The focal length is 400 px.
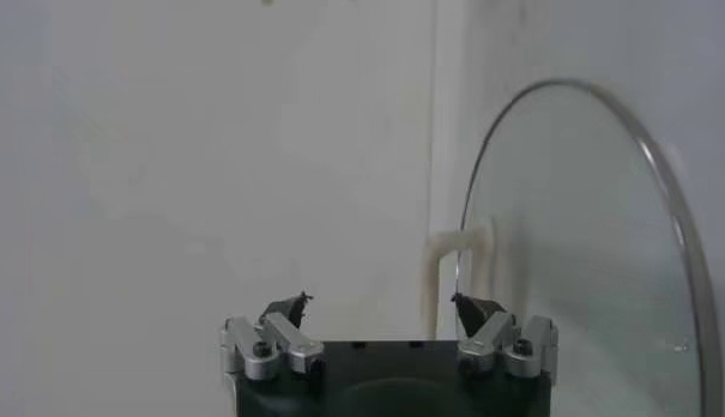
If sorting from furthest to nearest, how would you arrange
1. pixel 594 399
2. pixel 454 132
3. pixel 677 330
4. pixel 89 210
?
pixel 89 210 > pixel 454 132 > pixel 594 399 > pixel 677 330

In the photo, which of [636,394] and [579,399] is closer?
[636,394]

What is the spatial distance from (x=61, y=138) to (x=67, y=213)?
0.339ft

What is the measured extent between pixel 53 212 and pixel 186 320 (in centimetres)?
23.3

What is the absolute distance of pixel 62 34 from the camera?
1.734 feet

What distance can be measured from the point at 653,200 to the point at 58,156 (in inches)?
25.81

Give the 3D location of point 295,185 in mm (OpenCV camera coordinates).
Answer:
(-97, -34, 570)

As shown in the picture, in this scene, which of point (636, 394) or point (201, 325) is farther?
point (201, 325)

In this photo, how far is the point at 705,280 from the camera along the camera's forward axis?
0.477 feet

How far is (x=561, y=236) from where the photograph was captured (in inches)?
9.48

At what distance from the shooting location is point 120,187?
54.2cm

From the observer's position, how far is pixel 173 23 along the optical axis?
543 millimetres

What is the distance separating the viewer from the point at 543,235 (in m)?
0.26

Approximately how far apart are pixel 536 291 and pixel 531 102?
133 millimetres

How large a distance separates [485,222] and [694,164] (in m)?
0.21

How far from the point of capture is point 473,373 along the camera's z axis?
0.15 meters

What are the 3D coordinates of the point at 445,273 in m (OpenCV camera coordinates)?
(0.102, 0.081, 0.489)

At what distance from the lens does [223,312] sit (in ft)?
1.86

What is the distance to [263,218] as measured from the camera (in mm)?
566

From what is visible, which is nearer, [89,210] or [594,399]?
[594,399]

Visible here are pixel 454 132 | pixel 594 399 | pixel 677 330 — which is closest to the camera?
pixel 677 330

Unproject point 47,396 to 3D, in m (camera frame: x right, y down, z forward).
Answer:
(-0.440, 0.261, 0.540)

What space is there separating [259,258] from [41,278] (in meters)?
0.30
